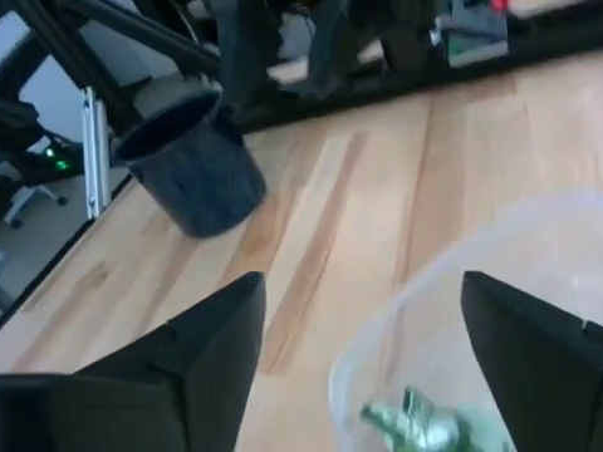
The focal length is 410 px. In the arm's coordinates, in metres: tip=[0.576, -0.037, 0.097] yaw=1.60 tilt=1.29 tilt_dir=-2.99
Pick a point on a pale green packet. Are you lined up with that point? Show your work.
Pale green packet: at (421, 427)
Spot straight below the gripper: (448, 436)
Error right in the image ≈ -0.009 m
Error up in the image ≈ 0.004 m
Image right, in the arm's axes = (cos(yaw), sin(yaw)) = (cos(1.60), sin(1.60)) = (-0.029, 1.000)
Image up, in the arm's axes = (-sin(yaw), cos(yaw)) = (-1.000, -0.029)
Move = error right × image right + error up × image up = -0.009 × (-0.029, 1.000) + 0.004 × (-1.000, -0.029) = (-0.004, -0.009) m
Target = tip + move = (0.576, -0.037) + (-0.004, -0.009) = (0.572, -0.046) m
Length of the move = √((-0.004)² + (-0.009)²) = 0.010 m
Lined up (within 0.02 m)? 0.010 < 0.02, so yes
